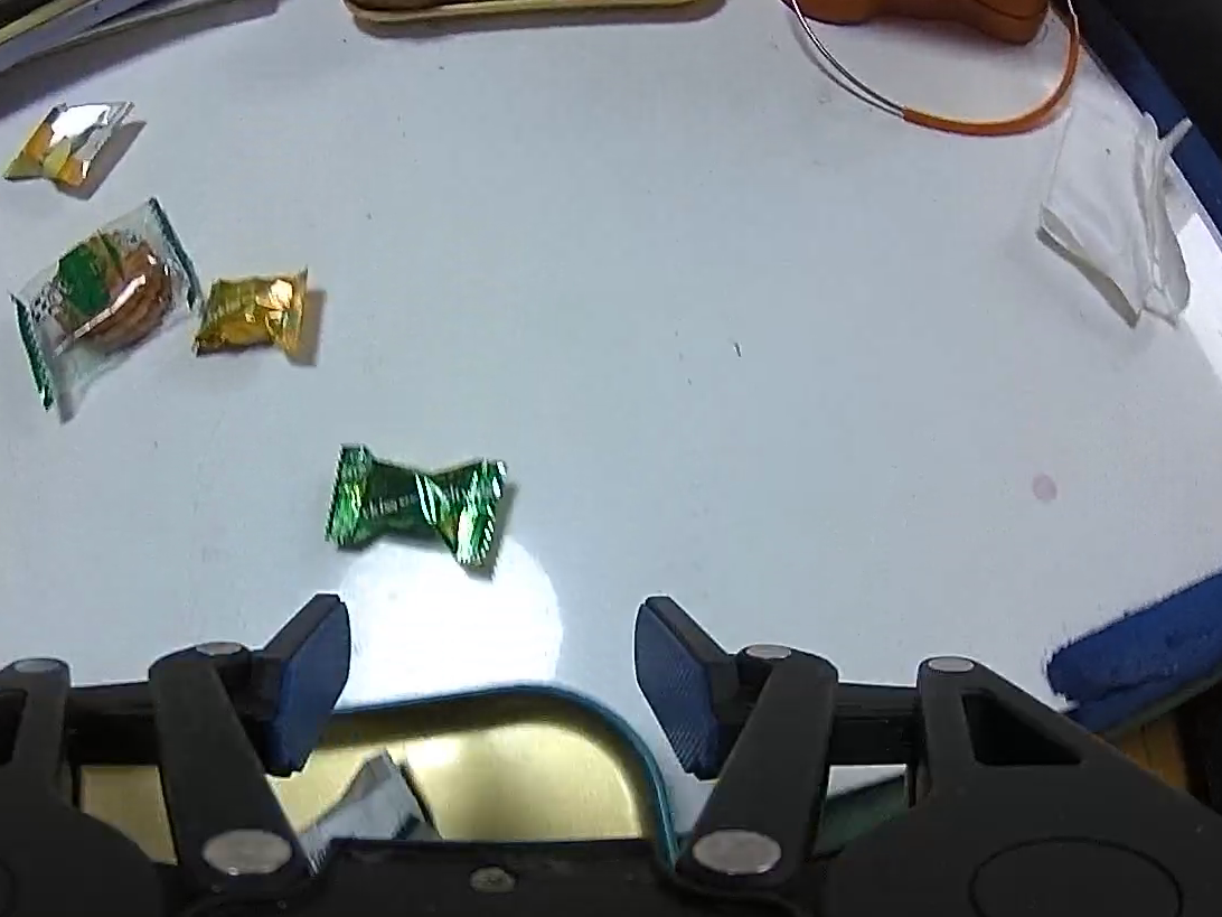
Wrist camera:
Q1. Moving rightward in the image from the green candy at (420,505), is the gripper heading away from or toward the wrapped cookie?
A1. away from

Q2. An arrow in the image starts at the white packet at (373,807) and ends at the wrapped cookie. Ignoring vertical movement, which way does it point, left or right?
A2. left

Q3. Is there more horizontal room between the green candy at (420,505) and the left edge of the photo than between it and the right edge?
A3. no

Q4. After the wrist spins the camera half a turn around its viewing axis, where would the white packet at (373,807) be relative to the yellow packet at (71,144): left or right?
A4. left

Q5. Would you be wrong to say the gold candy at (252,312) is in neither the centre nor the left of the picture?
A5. yes

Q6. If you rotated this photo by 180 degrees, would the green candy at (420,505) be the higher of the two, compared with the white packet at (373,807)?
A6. no

